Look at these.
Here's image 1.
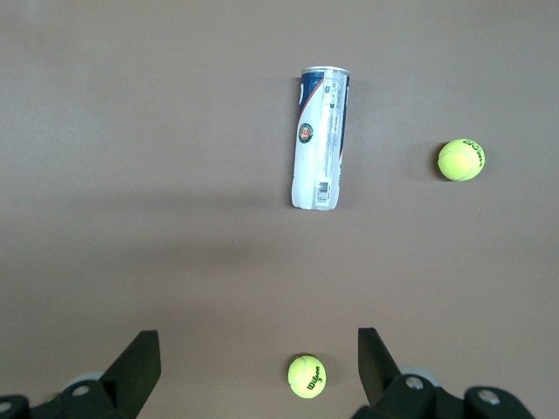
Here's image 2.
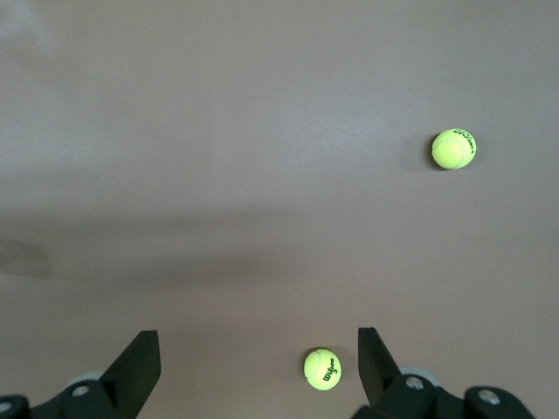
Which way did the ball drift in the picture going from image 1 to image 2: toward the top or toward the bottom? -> toward the bottom
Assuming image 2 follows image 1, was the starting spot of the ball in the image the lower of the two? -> no
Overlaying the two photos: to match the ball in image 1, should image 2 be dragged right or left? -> right
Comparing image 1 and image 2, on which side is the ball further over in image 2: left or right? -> left
